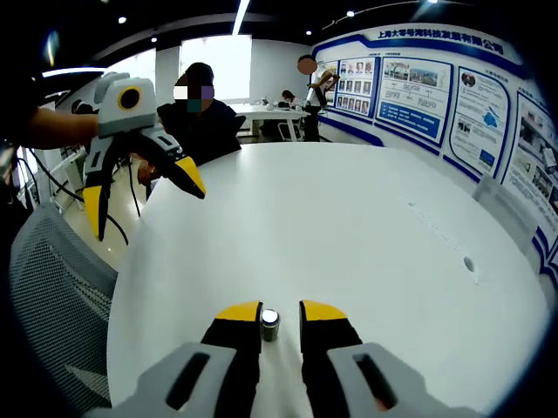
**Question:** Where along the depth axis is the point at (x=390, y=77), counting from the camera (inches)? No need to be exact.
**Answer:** 67 inches

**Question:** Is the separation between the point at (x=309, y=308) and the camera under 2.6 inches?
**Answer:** No

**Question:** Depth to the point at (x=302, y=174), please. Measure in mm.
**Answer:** 447 millimetres

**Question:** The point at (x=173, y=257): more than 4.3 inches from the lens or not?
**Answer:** Yes

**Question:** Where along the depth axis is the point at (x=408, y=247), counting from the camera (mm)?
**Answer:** 257 millimetres

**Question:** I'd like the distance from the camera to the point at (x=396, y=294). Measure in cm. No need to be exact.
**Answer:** 19 centimetres

